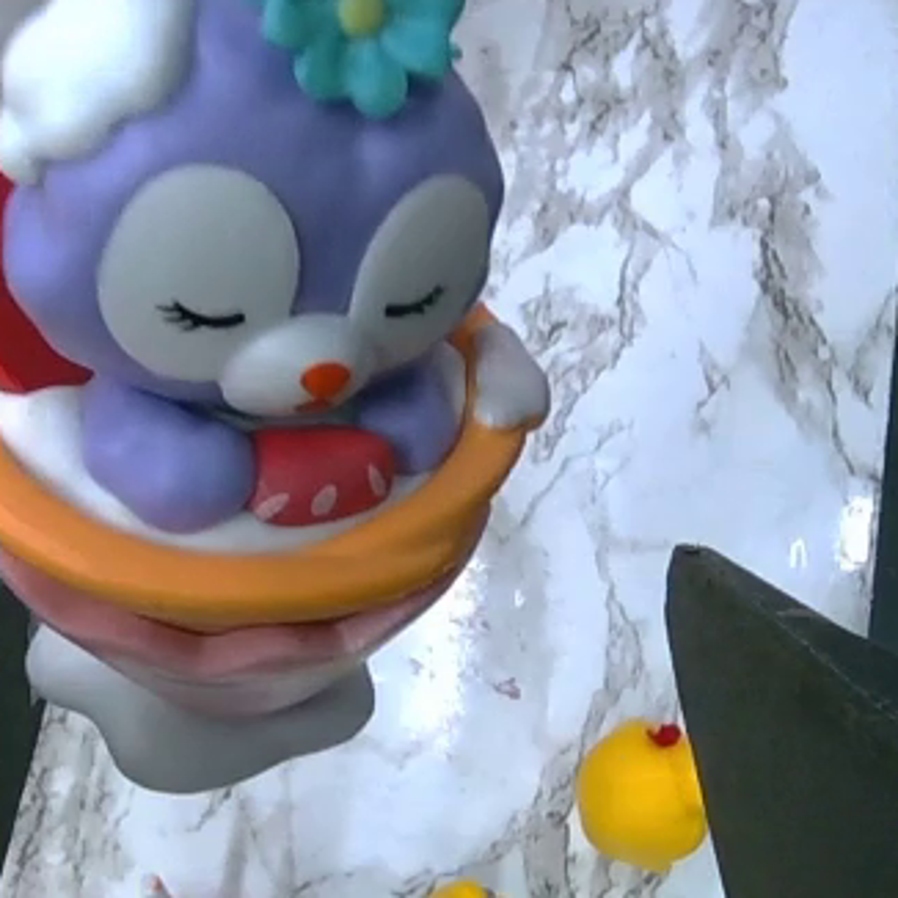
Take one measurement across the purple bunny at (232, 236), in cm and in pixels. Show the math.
Actual span ~ 3.4 cm
Opposite edges: (178, 529), (269, 39)
Span in the image = sqrt((269 - 178)**2 + (529 - 39)**2) = 498 px
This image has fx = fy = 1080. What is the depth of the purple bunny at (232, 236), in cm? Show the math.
Distance from the camera = focal length * actual span / span in the image = 1080 * 3.4 / 498 = 7.4 cm
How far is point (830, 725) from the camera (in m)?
0.09
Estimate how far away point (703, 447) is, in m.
0.38
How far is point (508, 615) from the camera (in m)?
0.36
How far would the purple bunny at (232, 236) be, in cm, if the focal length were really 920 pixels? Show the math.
Distance from the camera = focal length * actual span / span in the image = 920 * 3.4 / 498 = 6.3 cm
